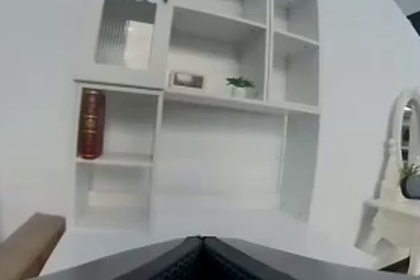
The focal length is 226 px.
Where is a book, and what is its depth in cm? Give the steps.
Location: (90, 124)
Endpoints: (89, 159), (94, 88)
Apparent span = √((94 − 89)² + (159 − 88)²) = 71 px
Actual span ≈ 22.9 cm
Depth = focal length × actual span ÷ apparent span = 226 × 22.9 ÷ 71 = 72.9 cm
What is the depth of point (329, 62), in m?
1.24
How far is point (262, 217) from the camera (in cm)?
102.7
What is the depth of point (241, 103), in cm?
87.1
